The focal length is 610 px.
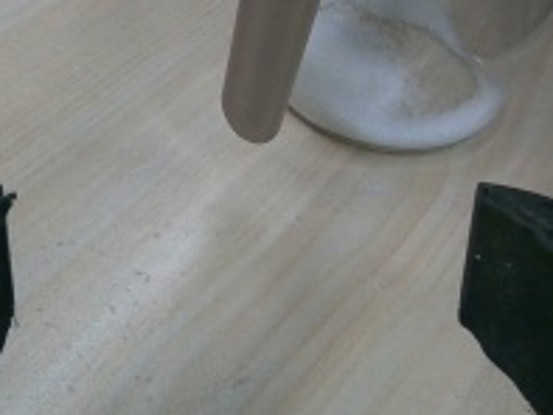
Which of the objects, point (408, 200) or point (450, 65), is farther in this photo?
point (450, 65)

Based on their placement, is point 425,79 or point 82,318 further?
point 425,79

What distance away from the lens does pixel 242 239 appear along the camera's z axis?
16.2cm

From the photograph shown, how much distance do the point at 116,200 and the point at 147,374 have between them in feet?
0.16

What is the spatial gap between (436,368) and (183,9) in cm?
14.3

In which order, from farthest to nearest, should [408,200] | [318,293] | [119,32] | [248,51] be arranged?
[119,32] > [408,200] > [318,293] > [248,51]

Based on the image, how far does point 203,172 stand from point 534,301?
0.347 ft

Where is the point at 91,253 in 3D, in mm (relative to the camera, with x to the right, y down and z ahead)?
(-47, 12, 151)

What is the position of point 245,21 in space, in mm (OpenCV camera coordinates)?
(-7, -40, 129)

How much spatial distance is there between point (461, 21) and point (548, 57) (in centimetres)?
8.7

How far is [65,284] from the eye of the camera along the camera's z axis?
145 mm

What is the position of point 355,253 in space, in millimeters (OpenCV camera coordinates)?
(20, 12, 165)

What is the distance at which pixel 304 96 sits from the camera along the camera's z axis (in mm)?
184

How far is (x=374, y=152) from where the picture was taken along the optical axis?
187 millimetres

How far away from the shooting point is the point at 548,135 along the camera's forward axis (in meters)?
0.20

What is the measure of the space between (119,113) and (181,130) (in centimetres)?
2.0

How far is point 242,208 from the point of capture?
16.7 centimetres

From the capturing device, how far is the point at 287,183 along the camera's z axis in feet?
0.57

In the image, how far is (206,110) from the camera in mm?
186

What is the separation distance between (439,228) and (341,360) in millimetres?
50

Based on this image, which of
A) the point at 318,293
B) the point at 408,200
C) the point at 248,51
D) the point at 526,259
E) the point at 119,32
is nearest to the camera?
the point at 526,259

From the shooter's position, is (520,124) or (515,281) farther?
(520,124)

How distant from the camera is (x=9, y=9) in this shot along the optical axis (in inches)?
7.82
